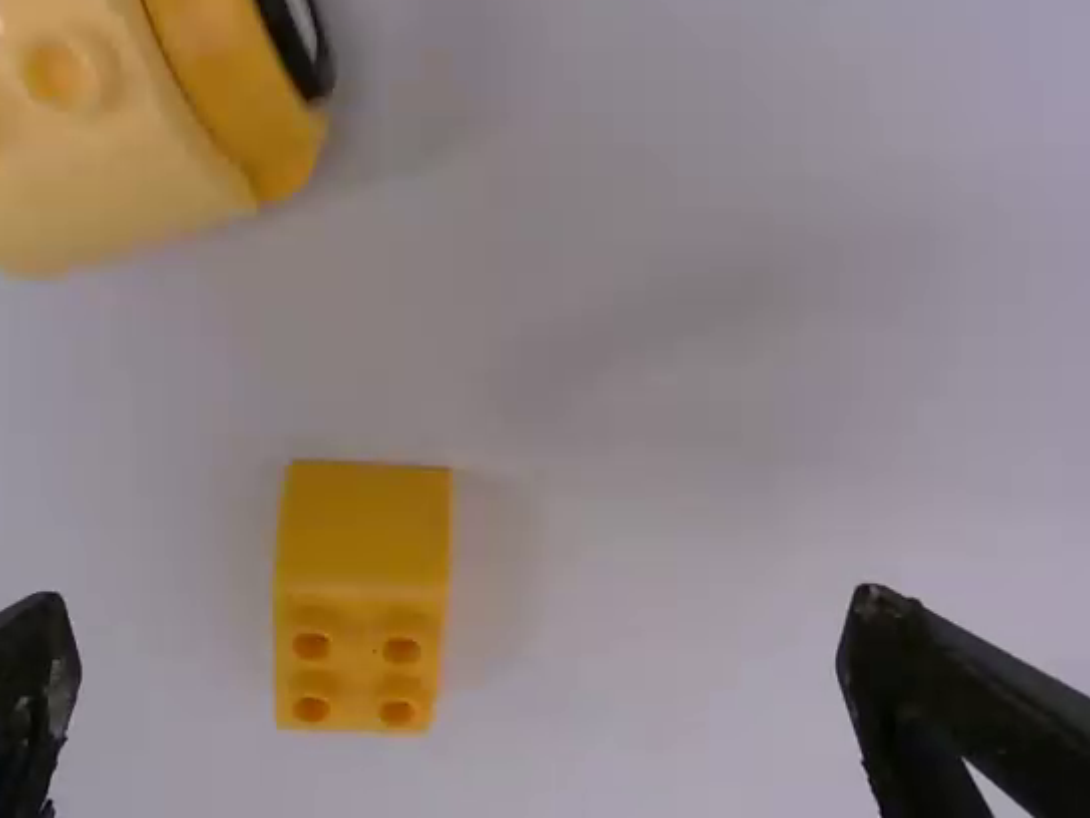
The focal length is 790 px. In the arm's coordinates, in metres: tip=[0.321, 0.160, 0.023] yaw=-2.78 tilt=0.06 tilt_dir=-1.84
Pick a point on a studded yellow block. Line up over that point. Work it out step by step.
Studded yellow block: pixel (361, 562)
Where the gripper would land: (449, 401)
Offset right in the image ≈ -0.016 m
Offset up in the image ≈ -0.023 m
Image right, in the arm's axes = (cos(yaw), sin(yaw)) = (cos(-2.78), sin(-2.78)) = (-0.935, -0.354)
Image up, in the arm's axes = (-sin(yaw), cos(yaw)) = (0.354, -0.935)
Move = offset right × image right + offset up × image up = -0.016 × (-0.935, -0.354) + (-0.023) × (0.354, -0.935) = (0.007, 0.027) m
Goal = tip + move = (0.321, 0.160) + (0.007, 0.027) = (0.328, 0.187) m
Length of the move = √(0.007² + 0.027²) = 0.028 m
Lined up before the move (within 0.02 m)? 0.028 ≥ 0.02, so no
